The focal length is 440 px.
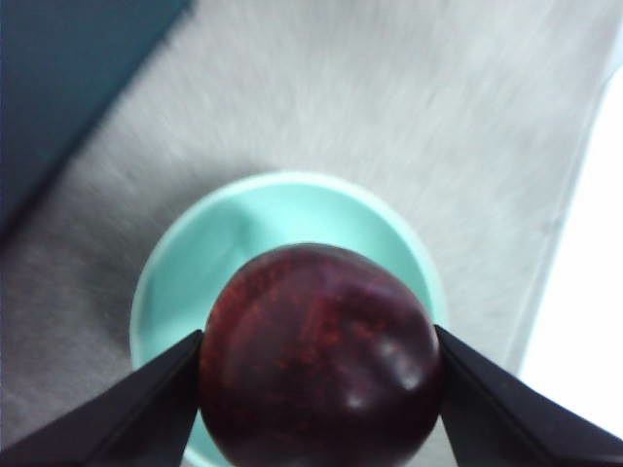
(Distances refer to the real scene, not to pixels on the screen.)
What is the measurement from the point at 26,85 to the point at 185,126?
0.079 metres

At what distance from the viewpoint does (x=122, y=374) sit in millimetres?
208

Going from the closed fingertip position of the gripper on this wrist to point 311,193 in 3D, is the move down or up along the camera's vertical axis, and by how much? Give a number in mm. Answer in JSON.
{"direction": "up", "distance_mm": 48}

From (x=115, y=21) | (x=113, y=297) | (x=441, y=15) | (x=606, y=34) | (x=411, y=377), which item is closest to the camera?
(x=411, y=377)

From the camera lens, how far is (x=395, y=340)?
0.319 ft

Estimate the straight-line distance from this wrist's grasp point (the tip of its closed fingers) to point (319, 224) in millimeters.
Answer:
96

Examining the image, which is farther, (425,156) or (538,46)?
(538,46)

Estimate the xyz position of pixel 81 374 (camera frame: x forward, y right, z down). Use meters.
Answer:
(0.204, -0.109, 0.064)

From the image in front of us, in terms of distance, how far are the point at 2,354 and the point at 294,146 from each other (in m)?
0.175

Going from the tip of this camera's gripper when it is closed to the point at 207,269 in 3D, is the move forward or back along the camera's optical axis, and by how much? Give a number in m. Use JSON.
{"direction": "forward", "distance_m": 0.084}

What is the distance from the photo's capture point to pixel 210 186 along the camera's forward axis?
0.780 ft

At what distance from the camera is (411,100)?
0.280 meters

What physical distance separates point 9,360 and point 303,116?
0.191 meters

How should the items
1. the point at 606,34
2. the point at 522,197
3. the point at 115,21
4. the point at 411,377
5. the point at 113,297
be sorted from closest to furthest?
1. the point at 411,377
2. the point at 113,297
3. the point at 115,21
4. the point at 522,197
5. the point at 606,34

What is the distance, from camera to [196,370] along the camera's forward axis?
0.109m

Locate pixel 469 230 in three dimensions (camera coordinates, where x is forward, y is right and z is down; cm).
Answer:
(26.8, 9.1, -0.3)

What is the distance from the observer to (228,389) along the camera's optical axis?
9.8 centimetres

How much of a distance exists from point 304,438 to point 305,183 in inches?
4.64

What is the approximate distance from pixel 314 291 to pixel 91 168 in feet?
0.581

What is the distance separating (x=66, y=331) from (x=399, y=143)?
205 mm

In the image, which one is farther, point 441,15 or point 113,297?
point 441,15

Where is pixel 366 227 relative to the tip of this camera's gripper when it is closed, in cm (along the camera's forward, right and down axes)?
(8.1, 2.1, -3.3)

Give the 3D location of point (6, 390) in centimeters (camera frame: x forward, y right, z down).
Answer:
(19.6, -13.9, 6.9)

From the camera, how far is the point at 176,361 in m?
0.101

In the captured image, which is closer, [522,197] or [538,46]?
[522,197]

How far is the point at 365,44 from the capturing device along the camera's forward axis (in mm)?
283

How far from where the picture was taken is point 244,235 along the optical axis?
0.693 ft
